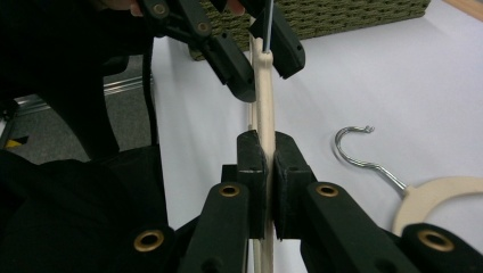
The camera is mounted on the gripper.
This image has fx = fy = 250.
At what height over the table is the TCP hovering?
~0.115 m.

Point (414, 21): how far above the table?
~0.000 m.

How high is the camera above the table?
~0.208 m.

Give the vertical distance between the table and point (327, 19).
~0.026 m.

